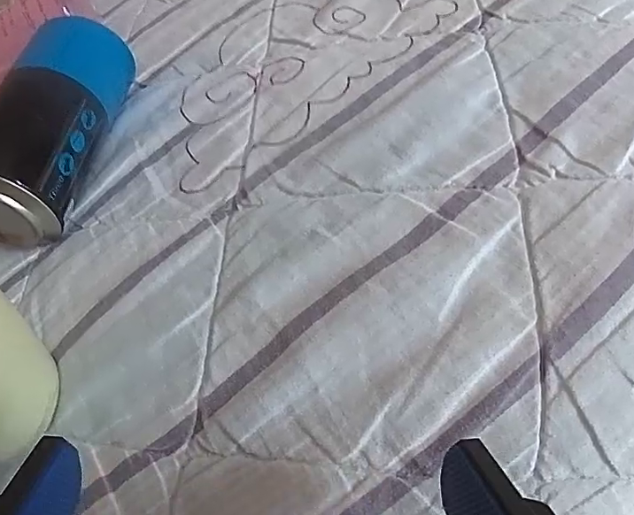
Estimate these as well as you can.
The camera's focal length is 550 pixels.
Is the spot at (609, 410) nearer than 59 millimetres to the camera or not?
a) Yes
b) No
b
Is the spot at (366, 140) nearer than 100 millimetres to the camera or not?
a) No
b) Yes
a
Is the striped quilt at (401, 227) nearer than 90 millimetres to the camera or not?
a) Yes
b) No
b
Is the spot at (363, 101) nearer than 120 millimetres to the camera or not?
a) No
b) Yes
a
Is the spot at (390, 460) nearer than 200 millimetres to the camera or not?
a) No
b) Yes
b
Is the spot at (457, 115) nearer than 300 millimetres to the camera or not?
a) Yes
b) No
a
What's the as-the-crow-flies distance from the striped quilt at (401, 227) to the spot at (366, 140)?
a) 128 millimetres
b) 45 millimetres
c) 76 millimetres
b
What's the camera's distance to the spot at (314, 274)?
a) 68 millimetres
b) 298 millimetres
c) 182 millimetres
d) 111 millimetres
c
